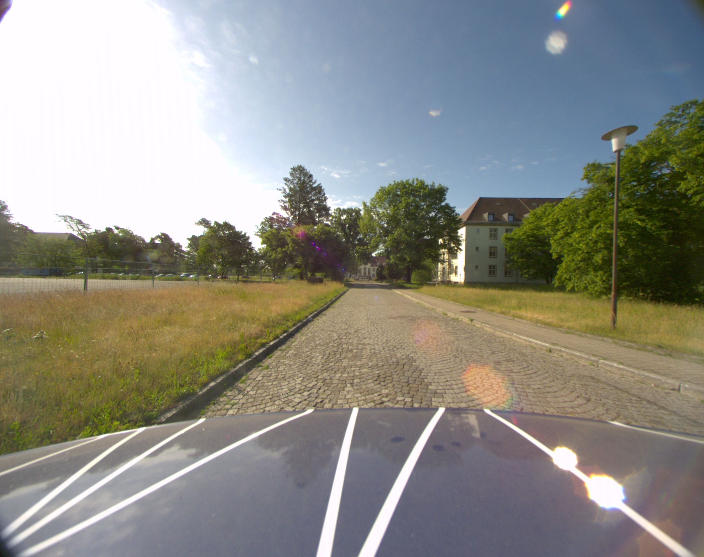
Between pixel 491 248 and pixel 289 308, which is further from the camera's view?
pixel 491 248

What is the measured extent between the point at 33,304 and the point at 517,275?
185ft

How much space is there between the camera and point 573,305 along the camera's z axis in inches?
426

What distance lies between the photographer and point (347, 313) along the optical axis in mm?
12180

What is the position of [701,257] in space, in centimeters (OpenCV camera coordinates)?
(1960, -116, 1398)

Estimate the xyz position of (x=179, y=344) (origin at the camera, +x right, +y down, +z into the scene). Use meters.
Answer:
(-3.14, 1.19, 4.70)

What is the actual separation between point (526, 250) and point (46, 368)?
1983 inches

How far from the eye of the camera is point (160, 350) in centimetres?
452

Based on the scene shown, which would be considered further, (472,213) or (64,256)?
(64,256)

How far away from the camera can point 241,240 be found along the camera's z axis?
156 feet

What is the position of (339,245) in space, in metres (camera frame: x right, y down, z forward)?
(-2.23, -5.98, 46.48)

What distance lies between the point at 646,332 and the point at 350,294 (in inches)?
823

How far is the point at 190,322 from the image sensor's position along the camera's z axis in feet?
20.6

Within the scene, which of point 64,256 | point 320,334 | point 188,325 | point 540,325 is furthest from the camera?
point 64,256

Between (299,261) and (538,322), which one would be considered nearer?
(538,322)

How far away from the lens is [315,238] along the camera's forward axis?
145 ft

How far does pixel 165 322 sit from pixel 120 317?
103 cm

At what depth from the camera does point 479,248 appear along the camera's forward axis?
4775cm

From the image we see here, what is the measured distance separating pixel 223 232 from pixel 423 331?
5083 cm

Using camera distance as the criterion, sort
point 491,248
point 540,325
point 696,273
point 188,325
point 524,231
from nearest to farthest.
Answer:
point 188,325 < point 540,325 < point 696,273 < point 524,231 < point 491,248

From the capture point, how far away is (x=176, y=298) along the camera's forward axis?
361 inches

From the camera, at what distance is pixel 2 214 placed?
7164 cm

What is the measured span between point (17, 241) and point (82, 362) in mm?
112370
